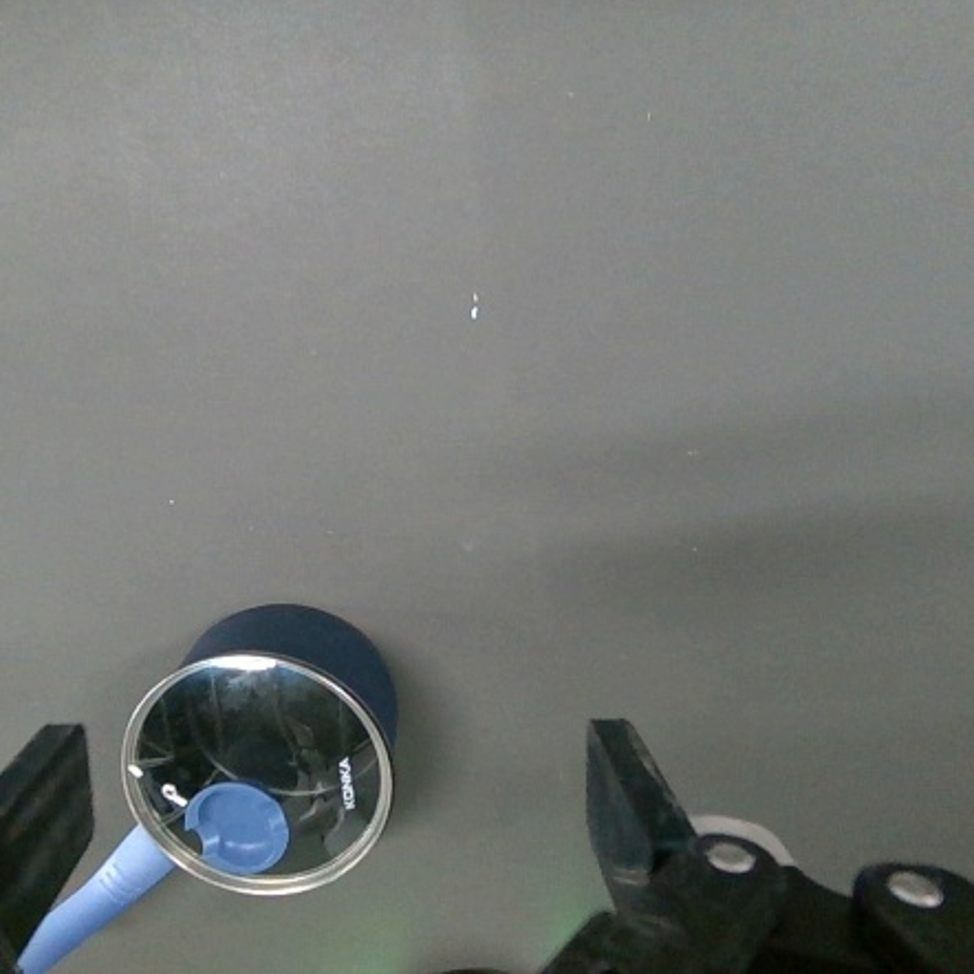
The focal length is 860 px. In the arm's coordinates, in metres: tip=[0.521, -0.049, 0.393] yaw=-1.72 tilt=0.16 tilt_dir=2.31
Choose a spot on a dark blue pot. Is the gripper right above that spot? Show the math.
Dark blue pot: pixel (269, 765)
Where the gripper would land: (442, 421)
Offset right in the picture ≈ -0.104 m
Offset up in the picture ≈ -0.205 m
Picture right, in the arm's axes = (cos(yaw), sin(yaw)) = (cos(-1.72), sin(-1.72)) = (-0.149, -0.989)
Picture up, in the arm's axes = (-sin(yaw), cos(yaw)) = (0.989, -0.149)
Move = offset right * picture right + offset up * picture up = -0.104 * (-0.149, -0.989) + (-0.205) * (0.989, -0.149) = (-0.187, 0.133) m
New position = tip + move = (0.521, -0.049) + (-0.187, 0.133) = (0.334, 0.084) m
Length of the move = sqrt((-0.187)^2 + 0.133^2) = 0.229 m
Lined up (within 0.02 m)? 0.229 >= 0.02, so no
